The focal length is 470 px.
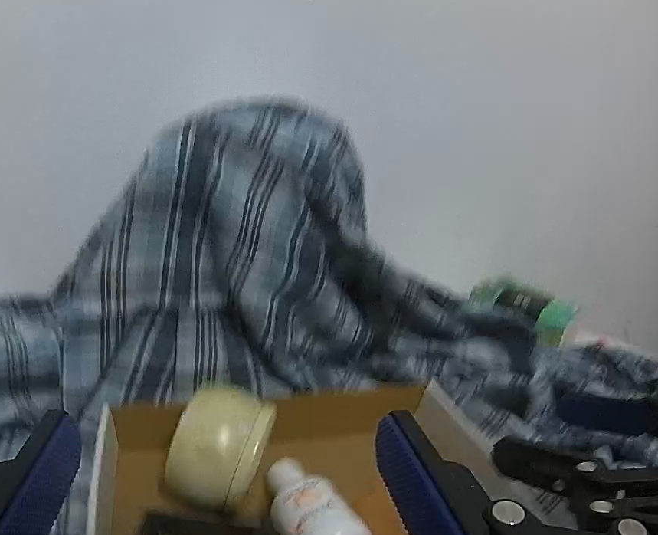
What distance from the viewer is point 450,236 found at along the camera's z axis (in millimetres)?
610

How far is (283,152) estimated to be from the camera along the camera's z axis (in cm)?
32.4

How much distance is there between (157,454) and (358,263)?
0.21 metres

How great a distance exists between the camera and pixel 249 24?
0.41m

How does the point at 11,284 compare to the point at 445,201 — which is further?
the point at 445,201

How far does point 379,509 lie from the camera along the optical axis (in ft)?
0.90

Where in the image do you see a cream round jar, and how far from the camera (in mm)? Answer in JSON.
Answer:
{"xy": [218, 448], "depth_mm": 227}

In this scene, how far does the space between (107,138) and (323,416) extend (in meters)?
0.31

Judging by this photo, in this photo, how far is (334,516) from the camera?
0.21 metres

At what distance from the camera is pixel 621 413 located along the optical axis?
199 millimetres

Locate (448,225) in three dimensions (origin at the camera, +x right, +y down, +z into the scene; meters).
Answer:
(0.158, -0.054, 0.603)

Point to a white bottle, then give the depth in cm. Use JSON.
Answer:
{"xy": [318, 520], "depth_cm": 20.9}

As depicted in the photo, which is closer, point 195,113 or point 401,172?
point 195,113

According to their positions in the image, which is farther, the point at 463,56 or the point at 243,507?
the point at 463,56

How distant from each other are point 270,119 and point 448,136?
0.981 ft

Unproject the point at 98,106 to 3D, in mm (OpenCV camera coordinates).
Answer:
(-205, -153, 379)

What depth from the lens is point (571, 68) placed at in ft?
2.02

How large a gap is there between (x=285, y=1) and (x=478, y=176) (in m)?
0.33

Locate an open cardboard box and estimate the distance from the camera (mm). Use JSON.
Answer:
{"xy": [337, 409], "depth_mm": 330}

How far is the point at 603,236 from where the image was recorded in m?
0.78
